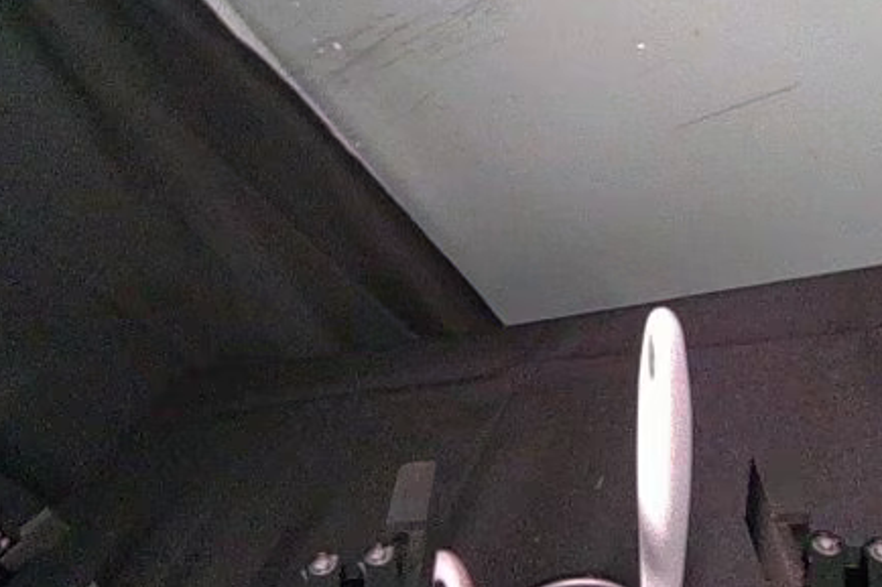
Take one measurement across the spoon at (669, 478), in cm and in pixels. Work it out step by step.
Physical span ≈ 1.2 cm
Edges: (637, 478), (691, 478)
Apparent span = 691 - 637 = 54 px
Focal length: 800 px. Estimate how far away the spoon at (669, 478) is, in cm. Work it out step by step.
Depth = focal length * physical span / apparent span = 800 * 1.2 / 54 = 17.8 cm
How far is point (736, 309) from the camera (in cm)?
42.7
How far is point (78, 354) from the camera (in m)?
0.87
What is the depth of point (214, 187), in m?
0.93
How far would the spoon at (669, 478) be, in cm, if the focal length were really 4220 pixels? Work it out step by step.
Depth = focal length * physical span / apparent span = 4220 * 1.2 / 54 = 93.8 cm
